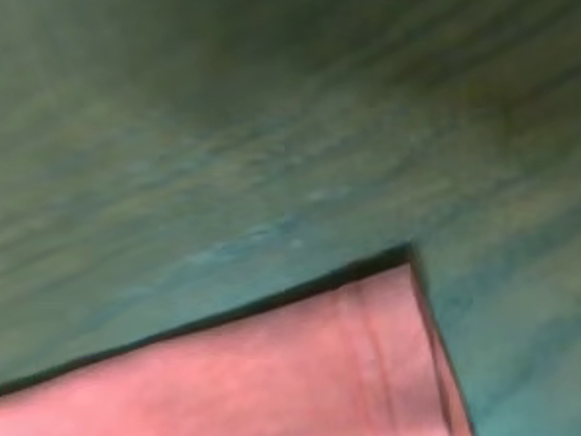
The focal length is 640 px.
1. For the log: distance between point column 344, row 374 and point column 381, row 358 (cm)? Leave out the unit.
1.0
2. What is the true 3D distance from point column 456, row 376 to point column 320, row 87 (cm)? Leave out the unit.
7.7
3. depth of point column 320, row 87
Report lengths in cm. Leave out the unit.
15.1
